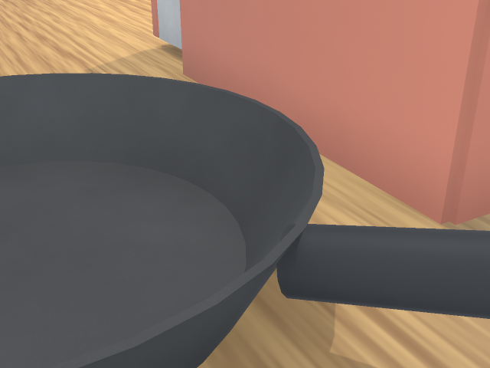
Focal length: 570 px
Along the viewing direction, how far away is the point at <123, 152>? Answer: Around 0.301 m
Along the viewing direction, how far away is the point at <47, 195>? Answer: Around 0.267 m
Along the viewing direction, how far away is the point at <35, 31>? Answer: Around 0.659 m
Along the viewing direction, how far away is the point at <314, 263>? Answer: Around 0.151 m
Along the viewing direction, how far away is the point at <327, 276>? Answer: Around 0.150 m
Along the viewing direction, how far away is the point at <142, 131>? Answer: Around 0.299 m
